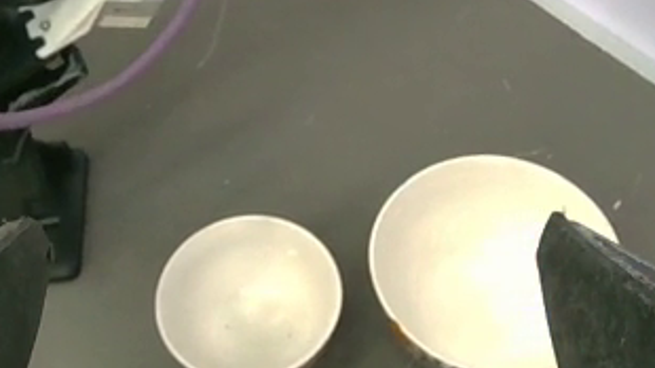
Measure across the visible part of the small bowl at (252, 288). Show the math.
Actual span ≈ 11.5 cm
Edge pixels: (157, 303), (341, 303)
Apparent span = 341 - 157 = 184 px
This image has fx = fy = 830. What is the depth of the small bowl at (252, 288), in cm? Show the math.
Distance = focal length * actual span / apparent span = 830 * 11.5 / 184 = 51.9 cm
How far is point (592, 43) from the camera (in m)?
0.716
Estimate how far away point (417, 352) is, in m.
0.479
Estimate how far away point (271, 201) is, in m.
0.628
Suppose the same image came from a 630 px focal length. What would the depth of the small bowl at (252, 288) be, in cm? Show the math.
Distance = focal length * actual span / apparent span = 630 * 11.5 / 184 = 39.4 cm
